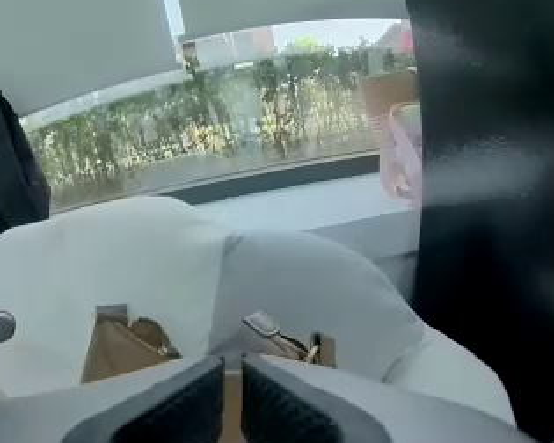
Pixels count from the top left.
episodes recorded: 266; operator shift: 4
So how far away from us is the surface at <102, 261> in this picture?
=> In this image, the depth of the surface at <102, 261> is roughly 30.3 centimetres.
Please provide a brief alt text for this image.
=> A gripper's view of a brown bag on a pale, rounded seat in front of a window with greenery outside.
How far into the scene is the surface at <456, 55>, counting from the camera?
=> The surface at <456, 55> has a depth from the camera of 28.5 centimetres.
Find the distance between the bag at <125, 345> and the camera.
=> The bag at <125, 345> appears at a camera distance of 23.7 centimetres.
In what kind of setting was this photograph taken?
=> It was taken indoors beside a window that looks out onto green foliage.
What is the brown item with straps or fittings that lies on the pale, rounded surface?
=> A brown bag
Which of the two, the surface at <125, 109> or the surface at <305, 276>, is further from the camera?
=> Checking the surface at <125, 109> against the surface at <305, 276>, the farther from the camera turns out to be the surface at <125, 109>.
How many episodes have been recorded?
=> 266 episodes
